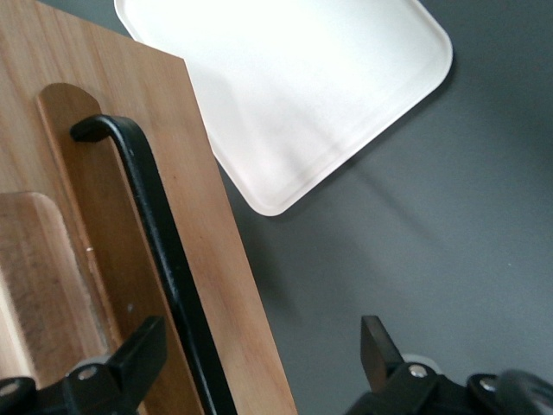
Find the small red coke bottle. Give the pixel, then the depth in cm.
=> small red coke bottle not found
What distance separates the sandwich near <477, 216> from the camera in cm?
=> no sandwich in this image
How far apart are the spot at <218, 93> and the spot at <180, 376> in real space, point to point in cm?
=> 34.6
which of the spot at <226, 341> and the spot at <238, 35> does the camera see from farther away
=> spot at <238, 35>
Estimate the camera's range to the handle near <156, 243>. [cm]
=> 14.4
